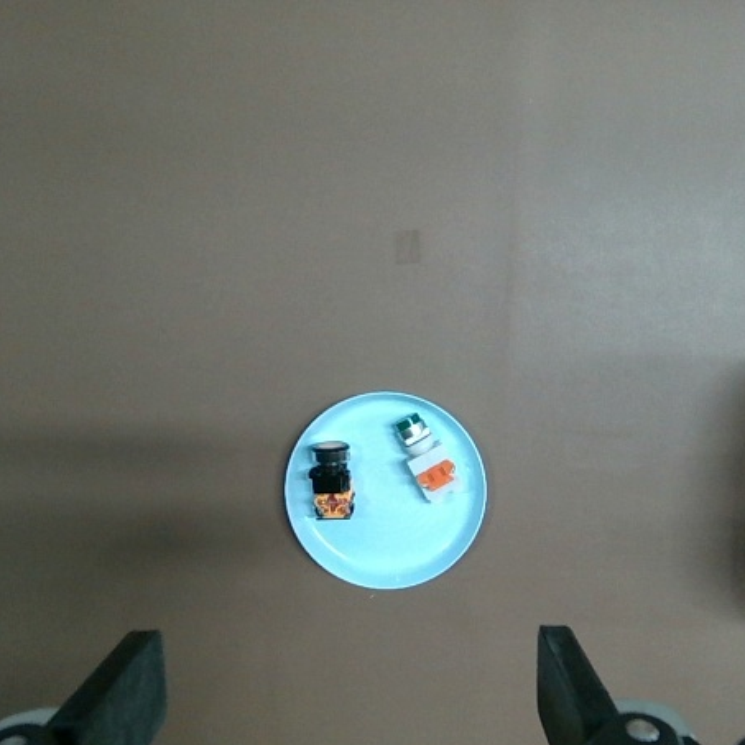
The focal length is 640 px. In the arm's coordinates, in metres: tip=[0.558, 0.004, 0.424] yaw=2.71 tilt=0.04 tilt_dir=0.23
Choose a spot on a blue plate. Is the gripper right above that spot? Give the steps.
Blue plate: at (402, 538)
Where the gripper would land: (397, 420)
Gap right in the picture ≈ 0.002 m
Gap up in the picture ≈ -0.112 m
Picture right, in the arm's axes = (cos(yaw), sin(yaw)) = (cos(2.71), sin(2.71)) = (-0.908, 0.418)
Picture up, in the arm's axes = (-sin(yaw), cos(yaw)) = (-0.418, -0.908)
Move = gap right × picture right + gap up × picture up = 0.002 × (-0.908, 0.418) + (-0.112) × (-0.418, -0.908) = (0.045, 0.103) m
Goal = tip + move = (0.558, 0.004) + (0.045, 0.103) = (0.603, 0.107) m
Distance to move = √(0.045² + 0.103²) = 0.112 m
Lined up (within 0.02 m)? 0.112 ≥ 0.02, so no
